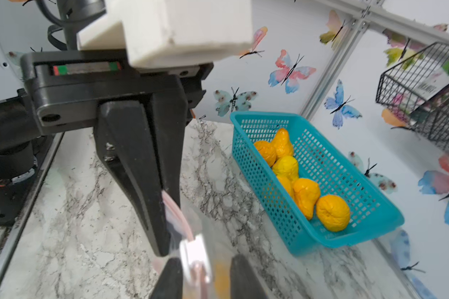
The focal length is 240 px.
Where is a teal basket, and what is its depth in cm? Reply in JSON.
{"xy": [326, 166], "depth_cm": 61.6}
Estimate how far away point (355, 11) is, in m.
0.634
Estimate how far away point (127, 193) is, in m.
0.126
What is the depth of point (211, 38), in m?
0.064
